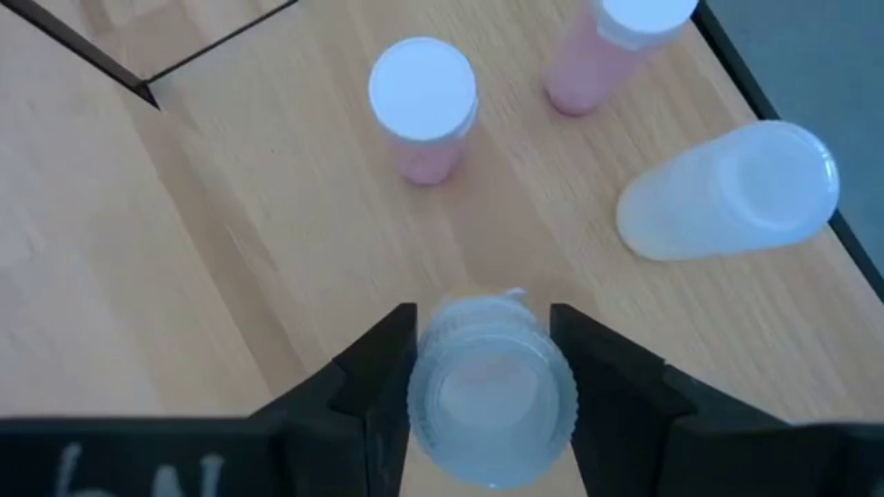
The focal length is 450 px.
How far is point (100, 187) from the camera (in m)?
0.22
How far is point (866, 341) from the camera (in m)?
0.16
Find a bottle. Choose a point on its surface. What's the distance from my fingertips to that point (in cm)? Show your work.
Where the fingertips would meet: at (483, 319), depth ≈ 10.9 cm
Bottle: at (741, 198), depth ≈ 11.1 cm
Ahead = object depth − fingertip depth = 11.1 − 10.9 = 0.2 cm
Right of the fingertips ≈ 6.5 cm
Down from the fingertips ≈ -3.0 cm
Straight-line distance = √(ahead² + right² + down²) = √(0.2² + 6.5² + (-3.0)²) = 7.2 cm
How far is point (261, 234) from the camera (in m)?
0.17
